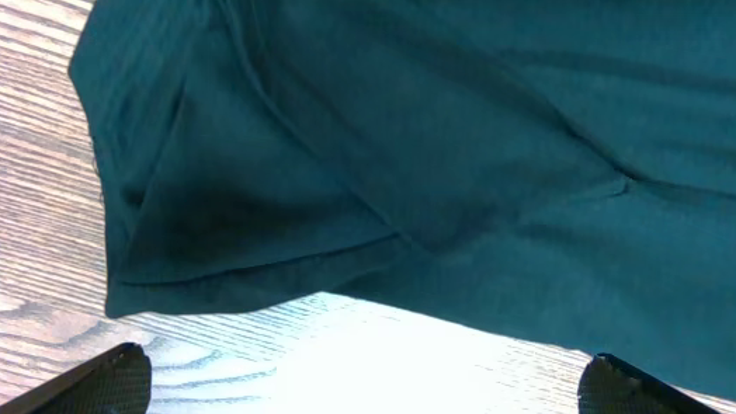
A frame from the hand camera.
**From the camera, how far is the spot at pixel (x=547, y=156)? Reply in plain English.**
The distance from the camera to the spot at pixel (x=547, y=156) is 20.6 cm.

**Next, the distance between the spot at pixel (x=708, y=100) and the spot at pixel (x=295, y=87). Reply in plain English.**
In the real scene, the spot at pixel (x=708, y=100) and the spot at pixel (x=295, y=87) are separated by 18.3 cm, point to point.

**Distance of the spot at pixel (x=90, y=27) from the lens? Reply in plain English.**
From the lens, the spot at pixel (x=90, y=27) is about 19.9 cm away.

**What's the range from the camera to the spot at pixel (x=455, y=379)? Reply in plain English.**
In camera coordinates, the spot at pixel (x=455, y=379) has a depth of 24.5 cm.

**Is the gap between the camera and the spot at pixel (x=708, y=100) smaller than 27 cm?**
Yes.

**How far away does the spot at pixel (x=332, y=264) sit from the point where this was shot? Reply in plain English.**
The distance from the camera to the spot at pixel (x=332, y=264) is 22.2 cm.

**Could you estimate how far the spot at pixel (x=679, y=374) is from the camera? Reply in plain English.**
The spot at pixel (x=679, y=374) is at a depth of 23.3 cm.

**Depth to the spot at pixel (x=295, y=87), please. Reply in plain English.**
The range from the camera to the spot at pixel (x=295, y=87) is 20.4 cm.

